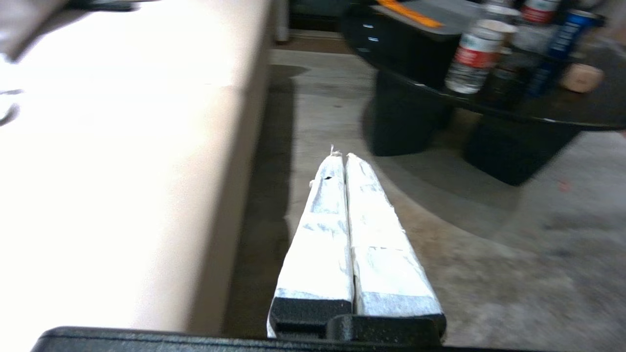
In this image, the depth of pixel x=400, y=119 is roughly 1.102 meters.
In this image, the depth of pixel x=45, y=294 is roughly 0.319 meters.
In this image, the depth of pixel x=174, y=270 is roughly 0.360 meters.
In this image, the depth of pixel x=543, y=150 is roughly 1.031 meters.
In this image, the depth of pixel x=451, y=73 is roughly 0.715 meters.
